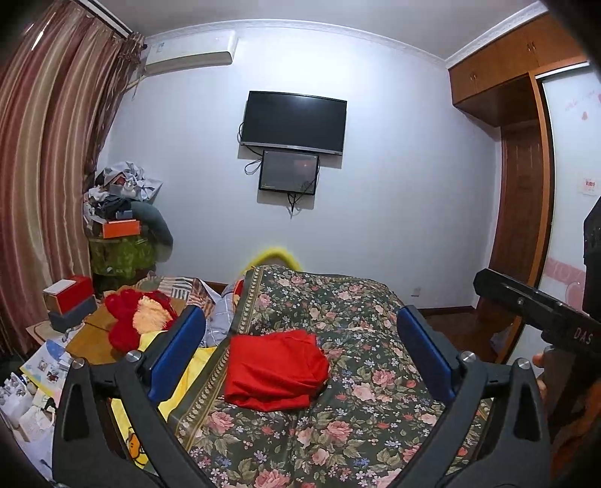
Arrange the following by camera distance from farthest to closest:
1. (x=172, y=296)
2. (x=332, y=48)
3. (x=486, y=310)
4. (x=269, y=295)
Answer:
1. (x=486, y=310)
2. (x=332, y=48)
3. (x=172, y=296)
4. (x=269, y=295)

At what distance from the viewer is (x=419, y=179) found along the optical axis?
1690 millimetres

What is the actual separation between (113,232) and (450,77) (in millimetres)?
3120

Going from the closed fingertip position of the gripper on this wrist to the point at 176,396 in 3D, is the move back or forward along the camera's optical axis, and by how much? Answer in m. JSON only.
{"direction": "forward", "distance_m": 0.199}

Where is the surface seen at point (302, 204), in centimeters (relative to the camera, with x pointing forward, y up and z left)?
(167.8, 27.7, -0.7)

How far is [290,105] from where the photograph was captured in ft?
4.779

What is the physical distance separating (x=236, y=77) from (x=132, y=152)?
1.076 m

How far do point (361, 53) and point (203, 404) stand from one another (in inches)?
92.19

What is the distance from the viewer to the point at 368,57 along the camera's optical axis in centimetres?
144.8

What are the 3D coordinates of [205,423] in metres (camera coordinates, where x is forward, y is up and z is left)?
(0.288, -0.320, 0.170)

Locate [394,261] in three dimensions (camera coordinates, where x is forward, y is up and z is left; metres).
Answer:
(1.817, -0.155, -0.779)

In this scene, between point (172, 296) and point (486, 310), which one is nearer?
point (172, 296)

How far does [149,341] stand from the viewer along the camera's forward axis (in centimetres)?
46.4

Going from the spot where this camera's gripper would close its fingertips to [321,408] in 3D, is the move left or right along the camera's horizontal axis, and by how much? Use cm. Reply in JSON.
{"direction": "right", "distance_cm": 4.2}

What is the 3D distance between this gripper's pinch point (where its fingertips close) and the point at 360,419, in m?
0.384

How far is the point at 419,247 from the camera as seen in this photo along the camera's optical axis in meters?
1.808

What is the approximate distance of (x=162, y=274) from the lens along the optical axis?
1710mm

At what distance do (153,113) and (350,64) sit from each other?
1708mm

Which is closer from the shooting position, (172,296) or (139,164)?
(172,296)

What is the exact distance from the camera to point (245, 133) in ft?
4.855

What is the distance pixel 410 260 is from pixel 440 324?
2.316 feet

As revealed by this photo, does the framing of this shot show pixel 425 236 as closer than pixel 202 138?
No

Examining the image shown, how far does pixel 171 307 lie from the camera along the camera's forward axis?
67.3cm

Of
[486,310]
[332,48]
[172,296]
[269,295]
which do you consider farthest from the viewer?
[486,310]

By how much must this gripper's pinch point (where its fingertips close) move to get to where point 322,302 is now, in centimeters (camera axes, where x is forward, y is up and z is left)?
(76.4, -20.3, -8.6)

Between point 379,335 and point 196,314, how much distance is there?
2.149ft

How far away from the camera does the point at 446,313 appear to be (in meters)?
1.958
